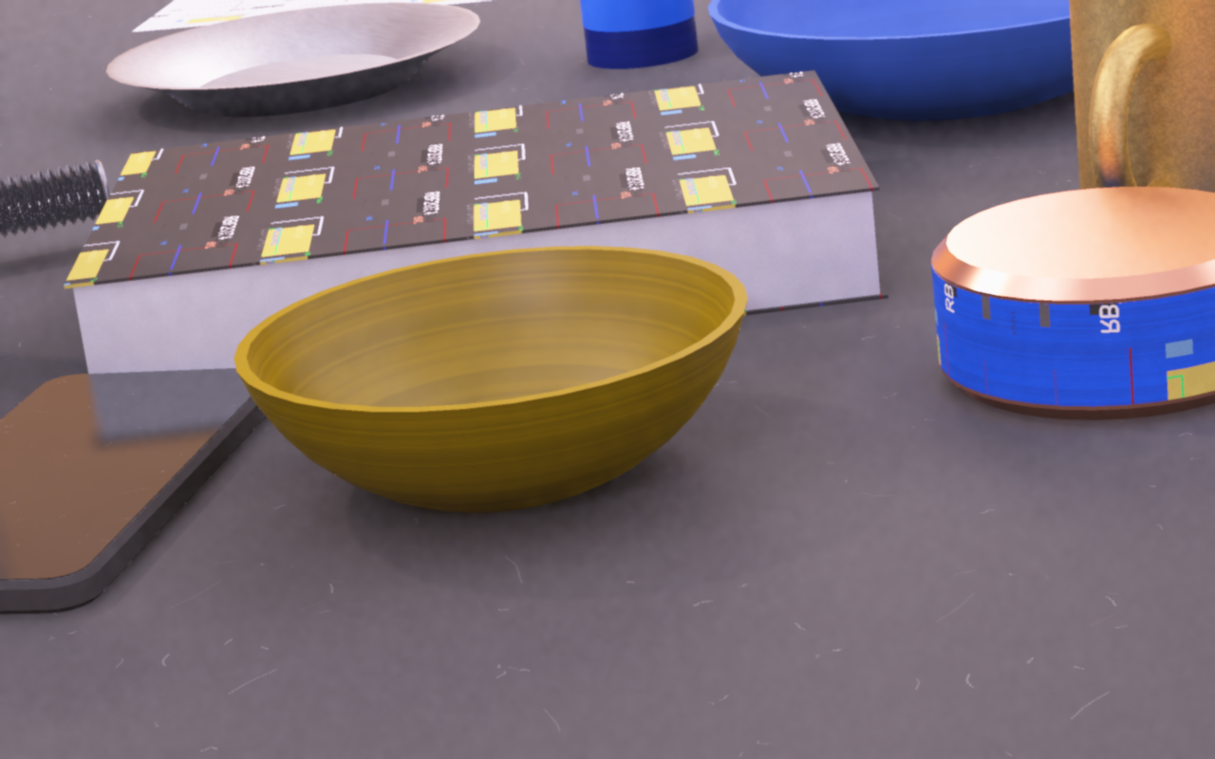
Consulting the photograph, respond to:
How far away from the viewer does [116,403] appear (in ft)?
2.323

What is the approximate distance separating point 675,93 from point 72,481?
0.288 m

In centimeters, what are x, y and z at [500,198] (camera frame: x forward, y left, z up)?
(76.9, 3.0, 5.1)

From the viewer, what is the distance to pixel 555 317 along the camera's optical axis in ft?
2.267

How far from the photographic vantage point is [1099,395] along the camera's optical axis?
24.90 inches

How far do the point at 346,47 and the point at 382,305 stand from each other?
1.529 feet

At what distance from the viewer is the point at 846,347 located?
2.330ft

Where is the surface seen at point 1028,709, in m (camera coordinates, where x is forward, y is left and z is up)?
(0.501, -0.078, -0.061)

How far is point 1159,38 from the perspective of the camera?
719 mm

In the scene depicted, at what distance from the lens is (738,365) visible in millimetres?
706

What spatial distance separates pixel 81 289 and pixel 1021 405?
0.260 m

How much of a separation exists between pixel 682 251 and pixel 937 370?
3.55 inches

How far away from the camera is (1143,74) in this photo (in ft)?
2.404

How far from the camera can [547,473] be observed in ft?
1.974

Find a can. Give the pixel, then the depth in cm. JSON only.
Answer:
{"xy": [1082, 304], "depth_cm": 62.6}

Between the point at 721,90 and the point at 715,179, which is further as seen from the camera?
the point at 721,90

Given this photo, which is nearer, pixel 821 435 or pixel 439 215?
pixel 821 435

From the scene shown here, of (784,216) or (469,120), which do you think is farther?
(469,120)

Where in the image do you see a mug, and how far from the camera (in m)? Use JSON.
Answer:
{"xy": [1145, 92], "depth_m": 0.734}
